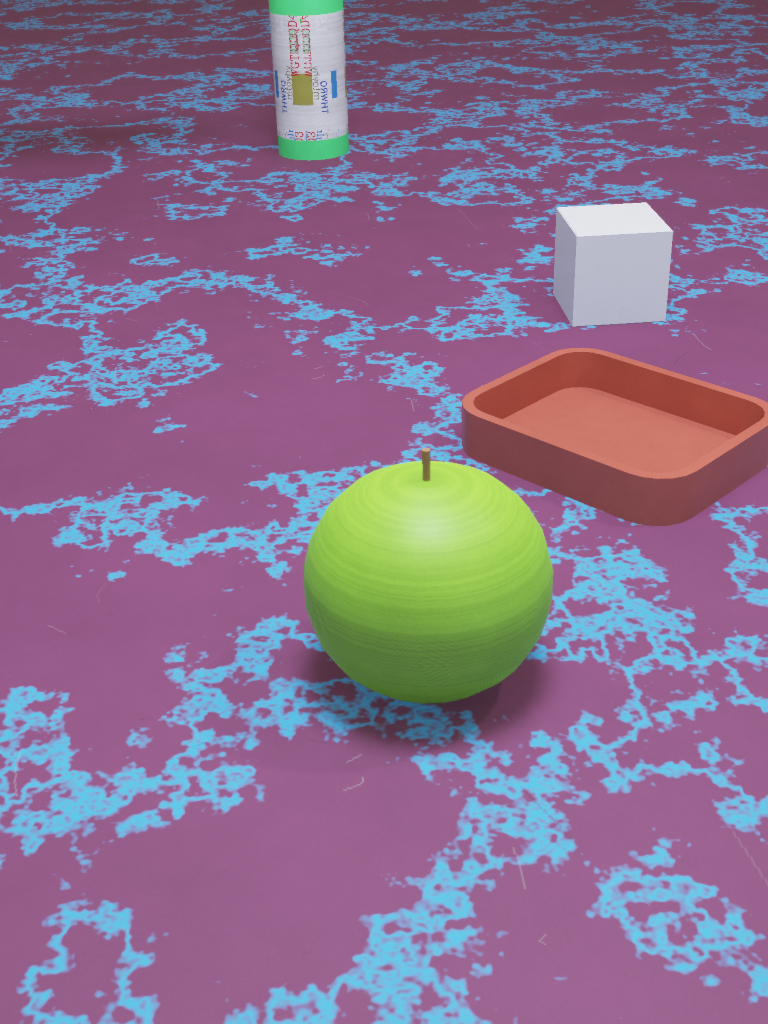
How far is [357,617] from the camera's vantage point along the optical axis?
15.05 inches

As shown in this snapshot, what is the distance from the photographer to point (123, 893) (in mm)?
350

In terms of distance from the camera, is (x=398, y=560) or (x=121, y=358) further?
(x=121, y=358)

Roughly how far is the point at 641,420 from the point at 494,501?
214 mm

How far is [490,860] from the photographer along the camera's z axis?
0.357 m

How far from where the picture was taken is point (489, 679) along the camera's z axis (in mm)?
395

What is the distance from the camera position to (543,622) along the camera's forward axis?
401 millimetres

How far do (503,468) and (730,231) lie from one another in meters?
0.359

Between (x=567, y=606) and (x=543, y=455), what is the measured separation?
0.295 feet

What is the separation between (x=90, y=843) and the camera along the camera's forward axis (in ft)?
1.204

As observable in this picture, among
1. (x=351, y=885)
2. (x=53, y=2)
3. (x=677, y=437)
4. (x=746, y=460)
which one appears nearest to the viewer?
(x=351, y=885)

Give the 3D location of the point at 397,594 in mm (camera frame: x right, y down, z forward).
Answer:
(4, 24, 376)

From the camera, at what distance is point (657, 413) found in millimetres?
591

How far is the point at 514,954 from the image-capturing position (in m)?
0.329

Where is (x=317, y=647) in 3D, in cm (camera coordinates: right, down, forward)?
(-2.3, 4.7, 44.6)

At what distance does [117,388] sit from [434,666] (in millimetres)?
314

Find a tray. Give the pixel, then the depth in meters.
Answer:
(618, 429), 0.578 meters

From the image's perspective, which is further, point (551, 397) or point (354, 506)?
point (551, 397)
